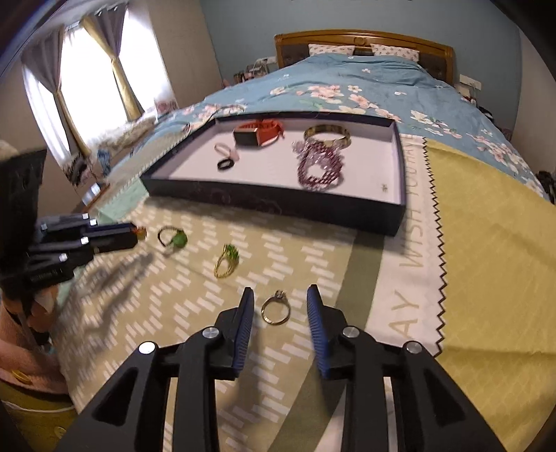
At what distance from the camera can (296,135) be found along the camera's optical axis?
273mm

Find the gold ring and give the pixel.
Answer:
(275, 310)

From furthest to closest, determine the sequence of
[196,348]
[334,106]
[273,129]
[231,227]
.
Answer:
[334,106], [273,129], [231,227], [196,348]

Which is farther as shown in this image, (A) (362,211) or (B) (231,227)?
(B) (231,227)

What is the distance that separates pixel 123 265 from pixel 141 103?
2.68m

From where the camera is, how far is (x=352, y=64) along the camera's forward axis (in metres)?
1.17

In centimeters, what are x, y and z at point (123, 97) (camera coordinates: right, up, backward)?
(-173.4, 159.9, -148.1)

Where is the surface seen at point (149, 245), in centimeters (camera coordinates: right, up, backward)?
(-12.9, -0.5, -18.5)

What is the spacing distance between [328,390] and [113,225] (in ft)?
0.67

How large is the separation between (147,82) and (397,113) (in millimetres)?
2657

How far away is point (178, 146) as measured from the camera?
272 millimetres

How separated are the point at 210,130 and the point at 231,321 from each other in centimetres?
33.9

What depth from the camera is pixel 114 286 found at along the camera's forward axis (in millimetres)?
159

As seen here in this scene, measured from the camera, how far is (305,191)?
14.7 centimetres

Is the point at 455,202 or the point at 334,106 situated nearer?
the point at 455,202

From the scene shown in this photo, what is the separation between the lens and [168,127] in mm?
785

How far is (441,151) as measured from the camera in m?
0.20

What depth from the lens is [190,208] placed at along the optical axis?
0.687 ft
